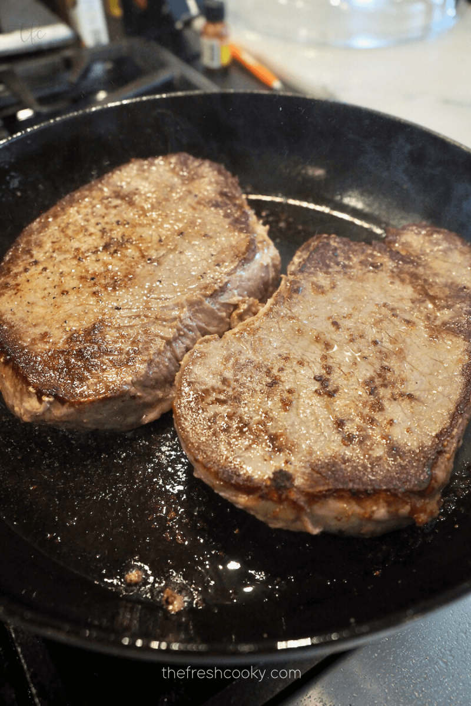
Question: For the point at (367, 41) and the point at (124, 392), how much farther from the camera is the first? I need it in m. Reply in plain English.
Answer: The additional distance from the camera to the point at (367, 41), beyond the point at (124, 392), is 0.475 metres.

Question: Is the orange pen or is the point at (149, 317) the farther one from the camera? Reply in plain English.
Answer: Depth comparison of the orange pen and the point at (149, 317): the farther is the orange pen.

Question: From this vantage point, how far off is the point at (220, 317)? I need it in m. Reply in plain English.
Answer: From the lens, the point at (220, 317) is about 0.543 metres away.

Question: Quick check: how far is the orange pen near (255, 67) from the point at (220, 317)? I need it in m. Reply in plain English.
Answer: From the orange pen near (255, 67) to the point at (220, 317) it is 0.519 metres.

